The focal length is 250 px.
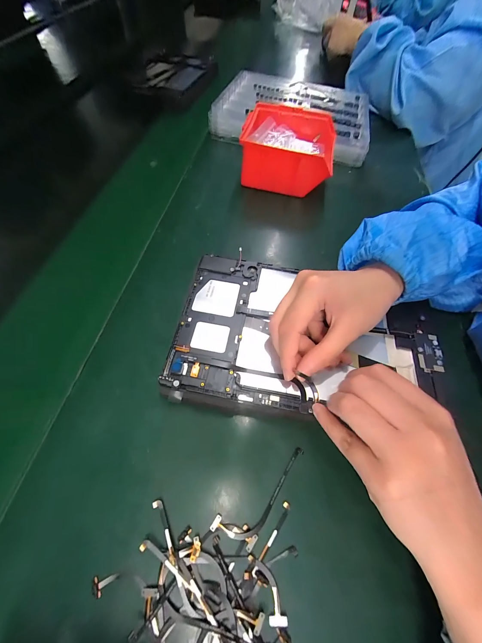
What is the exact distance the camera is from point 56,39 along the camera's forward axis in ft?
2.441

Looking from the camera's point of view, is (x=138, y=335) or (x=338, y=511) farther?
(x=138, y=335)

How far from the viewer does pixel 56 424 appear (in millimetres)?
218

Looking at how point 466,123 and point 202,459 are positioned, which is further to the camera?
point 466,123

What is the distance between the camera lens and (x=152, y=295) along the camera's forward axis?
0.299 metres

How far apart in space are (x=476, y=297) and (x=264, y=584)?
324mm

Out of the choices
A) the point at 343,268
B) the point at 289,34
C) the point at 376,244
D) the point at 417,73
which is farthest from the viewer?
the point at 289,34

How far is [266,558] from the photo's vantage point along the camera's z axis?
17.7 centimetres

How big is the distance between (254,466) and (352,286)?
0.168 metres

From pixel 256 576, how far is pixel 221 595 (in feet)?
0.081

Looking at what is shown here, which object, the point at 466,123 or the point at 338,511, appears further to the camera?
the point at 466,123

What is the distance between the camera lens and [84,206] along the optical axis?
0.919 meters

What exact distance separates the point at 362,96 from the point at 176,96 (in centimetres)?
38.8

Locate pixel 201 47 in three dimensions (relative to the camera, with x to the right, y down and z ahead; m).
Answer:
(-0.164, -1.144, 1.040)

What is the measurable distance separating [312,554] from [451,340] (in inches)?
9.76

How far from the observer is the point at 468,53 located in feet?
1.479

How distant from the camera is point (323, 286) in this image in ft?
0.634

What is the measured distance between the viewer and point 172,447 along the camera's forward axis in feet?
0.691

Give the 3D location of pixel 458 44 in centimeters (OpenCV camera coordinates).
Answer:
(38.0, -48.4, 43.6)

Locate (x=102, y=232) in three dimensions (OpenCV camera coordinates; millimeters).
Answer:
(-203, -131, 366)

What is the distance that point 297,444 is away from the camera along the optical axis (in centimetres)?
21.5

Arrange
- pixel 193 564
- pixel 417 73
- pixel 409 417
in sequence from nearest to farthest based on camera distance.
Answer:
pixel 409 417
pixel 193 564
pixel 417 73

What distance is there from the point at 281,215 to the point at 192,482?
0.357 meters
